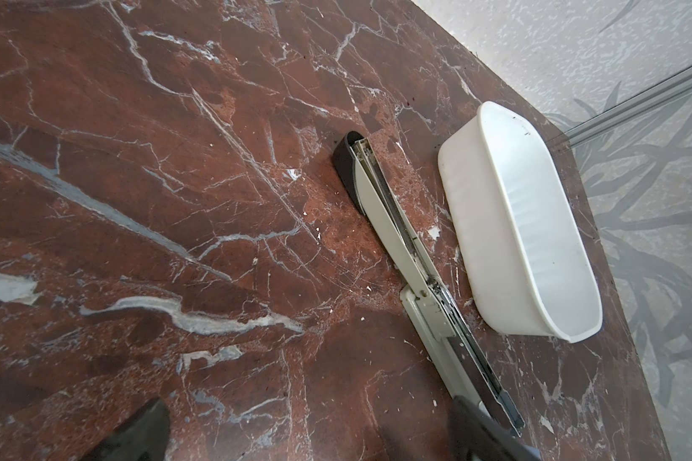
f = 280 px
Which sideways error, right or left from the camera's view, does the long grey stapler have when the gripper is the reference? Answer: Right
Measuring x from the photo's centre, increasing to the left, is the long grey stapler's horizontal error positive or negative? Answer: Negative
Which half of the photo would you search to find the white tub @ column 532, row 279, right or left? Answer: Right
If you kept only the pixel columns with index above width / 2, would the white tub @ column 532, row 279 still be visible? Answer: Yes
